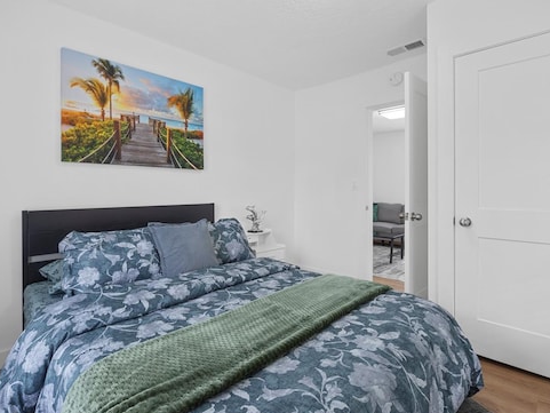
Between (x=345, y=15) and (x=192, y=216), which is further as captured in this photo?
(x=192, y=216)

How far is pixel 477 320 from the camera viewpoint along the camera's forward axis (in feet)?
7.75

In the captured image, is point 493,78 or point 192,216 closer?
point 493,78

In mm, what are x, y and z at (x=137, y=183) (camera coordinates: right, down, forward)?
(-1191, -200, 2857)

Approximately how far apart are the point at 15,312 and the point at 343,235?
3.20 meters

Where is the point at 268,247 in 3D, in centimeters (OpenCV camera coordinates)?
(-8, 45, 371)

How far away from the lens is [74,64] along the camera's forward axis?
243 centimetres

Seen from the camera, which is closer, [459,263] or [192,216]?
[459,263]

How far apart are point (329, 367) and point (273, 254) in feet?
8.36

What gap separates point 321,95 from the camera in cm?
422

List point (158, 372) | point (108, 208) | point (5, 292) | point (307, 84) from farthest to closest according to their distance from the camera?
point (307, 84)
point (108, 208)
point (5, 292)
point (158, 372)

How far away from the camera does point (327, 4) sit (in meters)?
2.40

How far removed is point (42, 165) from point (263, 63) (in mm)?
2298

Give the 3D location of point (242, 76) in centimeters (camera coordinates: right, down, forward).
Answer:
(-37, -149, 375)

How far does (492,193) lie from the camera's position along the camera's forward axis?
2.27 meters

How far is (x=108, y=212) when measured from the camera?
2.59 metres

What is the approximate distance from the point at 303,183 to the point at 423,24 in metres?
2.25

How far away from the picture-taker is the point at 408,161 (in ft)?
8.27

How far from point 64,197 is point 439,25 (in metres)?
3.02

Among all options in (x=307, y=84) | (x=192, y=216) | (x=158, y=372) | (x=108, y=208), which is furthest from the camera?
(x=307, y=84)

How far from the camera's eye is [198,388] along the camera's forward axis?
3.27 feet

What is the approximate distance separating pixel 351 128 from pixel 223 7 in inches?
81.8

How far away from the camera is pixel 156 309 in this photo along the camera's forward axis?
163cm
